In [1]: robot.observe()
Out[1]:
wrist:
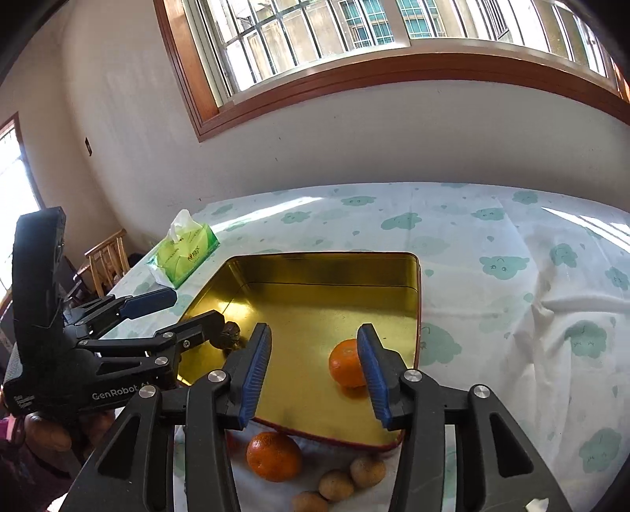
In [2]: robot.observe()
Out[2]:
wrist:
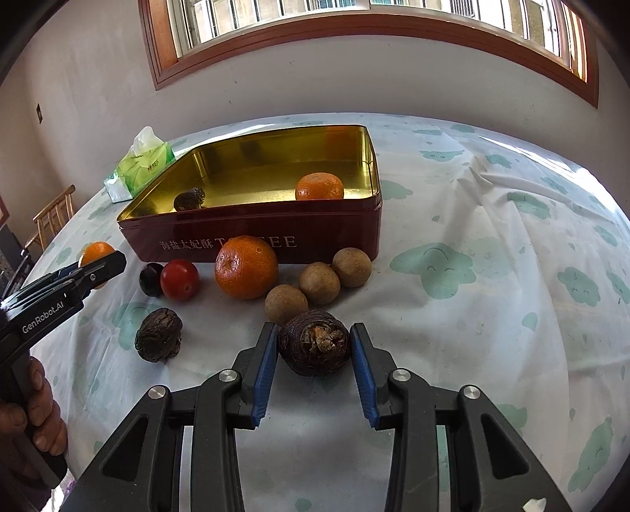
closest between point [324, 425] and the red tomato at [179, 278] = point [324, 425]
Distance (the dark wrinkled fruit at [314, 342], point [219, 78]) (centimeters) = 83.5
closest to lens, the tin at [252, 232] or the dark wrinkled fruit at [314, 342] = dark wrinkled fruit
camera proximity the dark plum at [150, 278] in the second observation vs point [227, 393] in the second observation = point [227, 393] in the second observation
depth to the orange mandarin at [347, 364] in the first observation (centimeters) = 17.2
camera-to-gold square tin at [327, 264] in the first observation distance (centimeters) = 26.5
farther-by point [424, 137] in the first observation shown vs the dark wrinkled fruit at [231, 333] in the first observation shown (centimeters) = 22.8
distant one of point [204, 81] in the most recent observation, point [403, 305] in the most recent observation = point [204, 81] in the most recent observation
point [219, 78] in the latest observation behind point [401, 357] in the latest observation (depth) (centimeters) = 43.5
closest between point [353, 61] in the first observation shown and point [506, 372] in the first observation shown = point [506, 372] in the first observation shown
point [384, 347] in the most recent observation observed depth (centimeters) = 12.2
